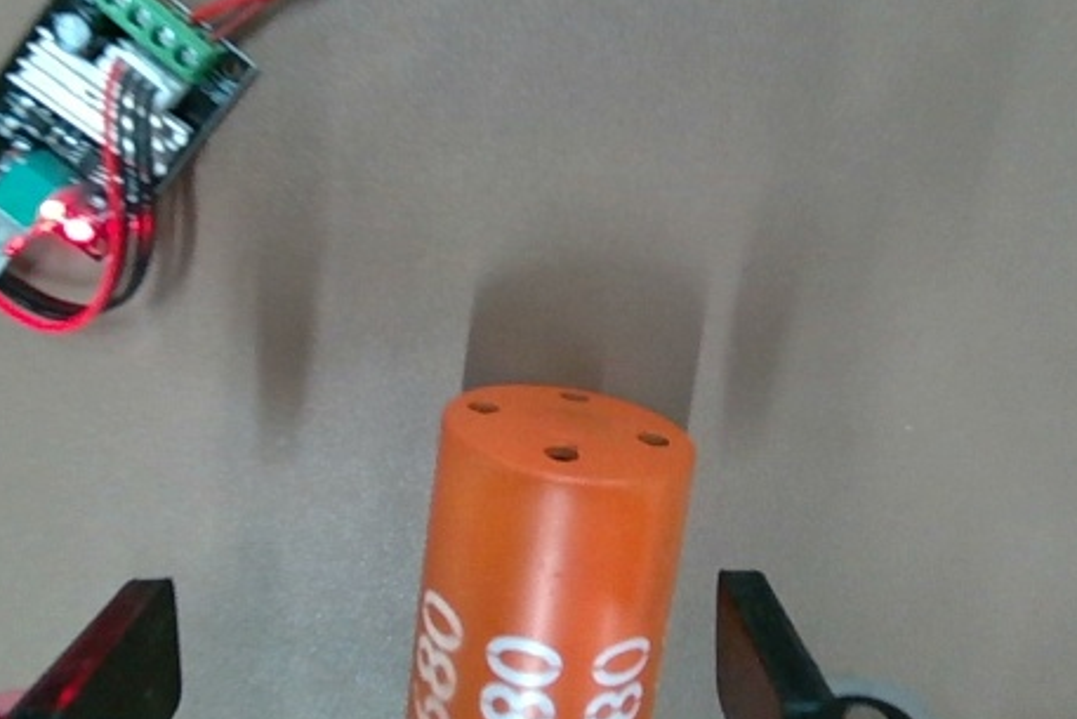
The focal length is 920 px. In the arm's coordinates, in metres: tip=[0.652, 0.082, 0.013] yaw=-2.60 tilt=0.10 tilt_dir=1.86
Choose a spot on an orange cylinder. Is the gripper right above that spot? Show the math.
Orange cylinder: pixel (562, 486)
Where the gripper would land: (452, 596)
Offset right in the image ≈ 0.020 m
Offset up in the image ≈ 0.029 m
Image right, in the arm's axes = (cos(yaw), sin(yaw)) = (cos(-2.60), sin(-2.60)) = (-0.857, -0.516)
Image up, in the arm's axes = (-sin(yaw), cos(yaw)) = (0.516, -0.857)
Move = offset right * image right + offset up * image up = 0.020 * (-0.857, -0.516) + 0.029 * (0.516, -0.857) = (-0.002, -0.035) m
New position = tip + move = (0.652, 0.082) + (-0.002, -0.035) = (0.650, 0.047) m
Distance to move = sqrt((-0.002)^2 + (-0.035)^2) = 0.035 m
Lined up (within 0.02 m)? 0.035 >= 0.02, so no
